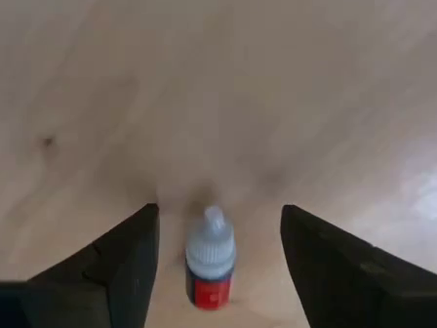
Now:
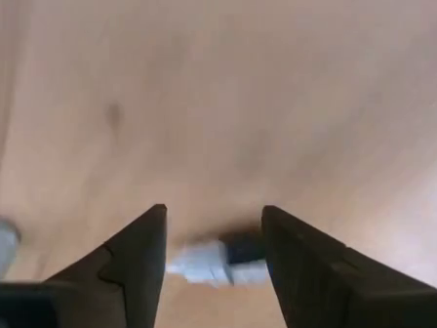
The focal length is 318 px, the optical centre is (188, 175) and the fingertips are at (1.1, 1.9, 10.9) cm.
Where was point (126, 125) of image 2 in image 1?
[60, 155]
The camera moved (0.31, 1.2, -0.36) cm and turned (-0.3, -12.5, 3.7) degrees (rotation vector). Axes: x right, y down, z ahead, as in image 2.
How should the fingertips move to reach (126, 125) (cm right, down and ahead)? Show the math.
In image 1: (60, 155)
Lens distortion: small
With the camera's turn undone = (60, 155) rotated by (0.3, 12.5, -3.7) degrees = (134, 160)
Parallax in y = 160 - 125 = 35 px
Pixels from centre = 160 - 175 = -15 px
Depth = (focal length · move down - pixels from centre · move ahead) / parallax = (318 · 1.2 - (-15) · (-0.36)) / 35 = (381.6 - 5.4) / 35 = 376.2 / 35 = 10.7 cm
Right of the camera = (x - centre x) · depth / focal length = (126 - 188) · 10.7 / 318 = -2.1 cm
Down from the camera = (y - centre y) · depth / focal length = (125 - 175) · 10.7 / 318 = -1.7 cm
Offset = (right, down, depth) - fingertips = (-2.1, -1.7, 10.7) - (1.1, 1.9, 10.9) = (-3.2, -3.6, -0.2) cm
Between the fingers? no
